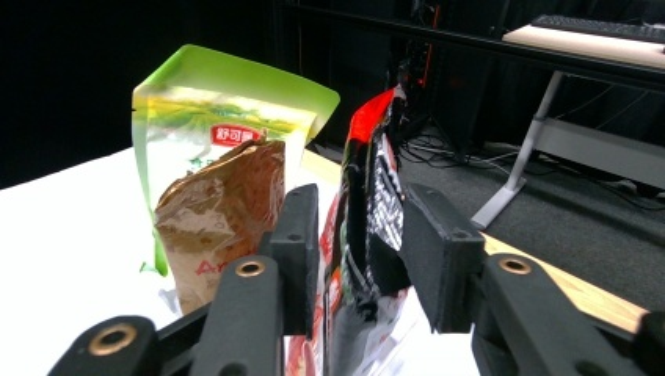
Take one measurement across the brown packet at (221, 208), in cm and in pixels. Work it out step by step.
True size: about 10.7 cm
Opposite edges: (170, 265), (282, 141)
Apparent size = sqrt((282 - 170)^2 + (265 - 141)^2) = 167 px
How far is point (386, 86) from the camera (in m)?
1.591
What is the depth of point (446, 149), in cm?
194.3
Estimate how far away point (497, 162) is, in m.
1.802
